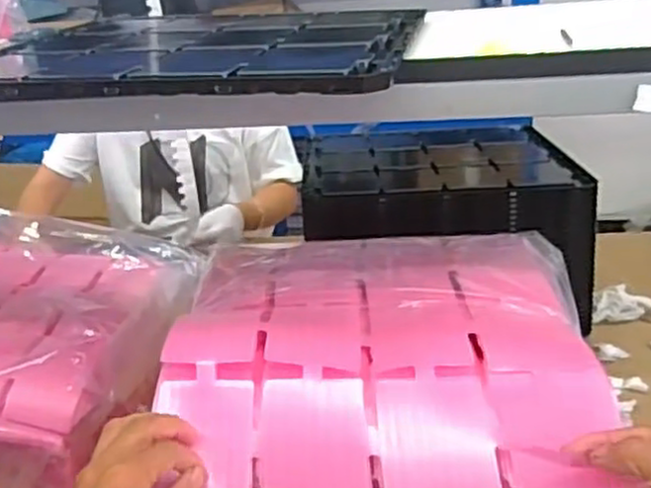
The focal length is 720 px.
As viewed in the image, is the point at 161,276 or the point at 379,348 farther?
the point at 161,276

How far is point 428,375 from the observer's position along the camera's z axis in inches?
21.35

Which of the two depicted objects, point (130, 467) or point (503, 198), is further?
point (503, 198)

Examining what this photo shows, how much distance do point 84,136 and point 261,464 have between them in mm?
1042

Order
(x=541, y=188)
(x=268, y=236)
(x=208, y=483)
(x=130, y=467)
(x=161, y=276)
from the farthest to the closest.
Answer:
1. (x=268, y=236)
2. (x=541, y=188)
3. (x=161, y=276)
4. (x=208, y=483)
5. (x=130, y=467)

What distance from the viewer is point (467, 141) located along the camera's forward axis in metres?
1.194

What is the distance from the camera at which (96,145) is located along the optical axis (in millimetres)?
1398

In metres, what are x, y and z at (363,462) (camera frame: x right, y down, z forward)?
(0.023, 0.145, 0.509)

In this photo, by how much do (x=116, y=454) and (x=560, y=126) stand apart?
2.609 m

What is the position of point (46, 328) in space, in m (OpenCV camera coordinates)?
(-0.302, 0.093, 0.756)

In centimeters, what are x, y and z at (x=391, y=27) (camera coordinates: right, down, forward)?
(6.0, -20.0, 65.9)

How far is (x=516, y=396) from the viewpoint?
529 mm

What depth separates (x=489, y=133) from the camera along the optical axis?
122.5 cm

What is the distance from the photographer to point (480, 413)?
516 mm

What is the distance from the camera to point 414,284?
0.660 m

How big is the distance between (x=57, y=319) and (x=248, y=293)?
24.6 cm

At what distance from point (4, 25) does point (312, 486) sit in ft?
2.105

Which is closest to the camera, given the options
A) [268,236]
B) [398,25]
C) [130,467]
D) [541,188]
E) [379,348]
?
[130,467]

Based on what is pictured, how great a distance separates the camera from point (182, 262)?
0.893m

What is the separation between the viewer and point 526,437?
0.512 metres

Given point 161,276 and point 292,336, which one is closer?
point 292,336

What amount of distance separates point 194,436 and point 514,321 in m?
0.260

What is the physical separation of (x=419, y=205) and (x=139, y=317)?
39.8 cm
